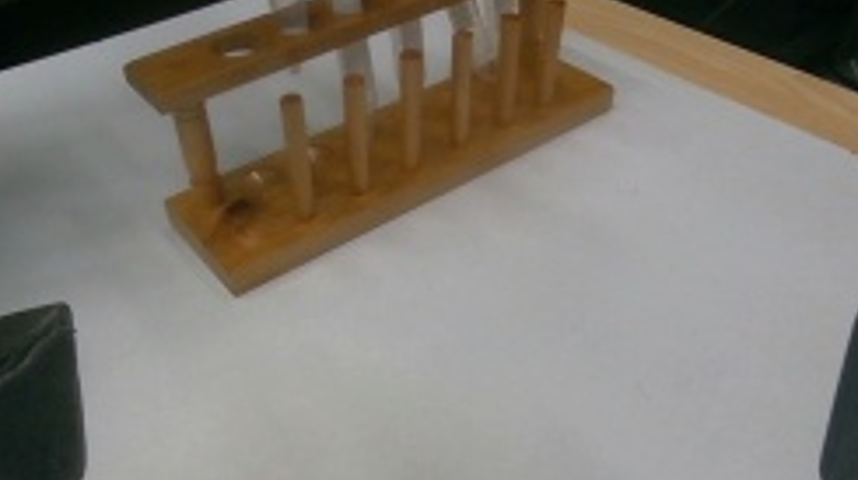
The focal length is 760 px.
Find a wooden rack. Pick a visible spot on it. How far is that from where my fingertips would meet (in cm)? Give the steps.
Where the fingertips would meet: at (433, 334), depth ≈ 11.2 cm
Wooden rack: at (264, 215), depth ≈ 34.6 cm
Ahead = object depth - fingertip depth = 34.6 - 11.2 = 23.4 cm
Right of the fingertips ≈ -5.8 cm
Down from the fingertips ≈ -4.0 cm
Total distance = √(ahead² + right² + down²) = √(23.4² + (-5.8)² + (-4.0)²) = 24.4 cm
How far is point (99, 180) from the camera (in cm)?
40.3
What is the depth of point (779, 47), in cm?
149.1
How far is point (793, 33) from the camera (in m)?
1.497
